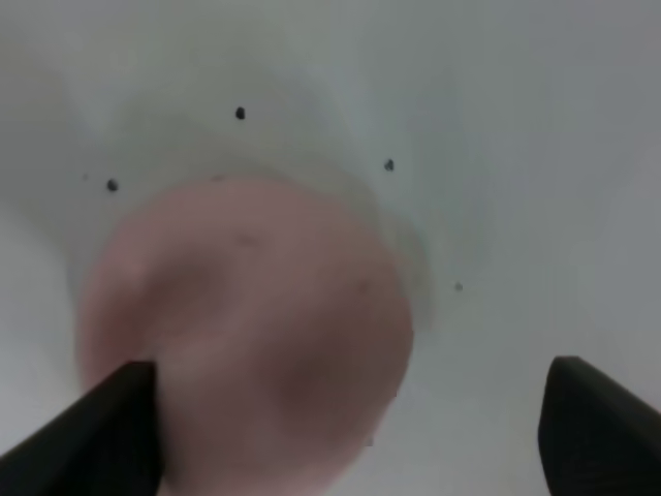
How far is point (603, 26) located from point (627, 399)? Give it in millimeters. ~92 mm
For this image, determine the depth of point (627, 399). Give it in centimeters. ~10.3 cm
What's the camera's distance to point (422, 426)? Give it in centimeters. ~17.3 cm
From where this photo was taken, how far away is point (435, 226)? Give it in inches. ~6.2 in
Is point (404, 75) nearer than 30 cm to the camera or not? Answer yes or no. yes
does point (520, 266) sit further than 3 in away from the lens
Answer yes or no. yes
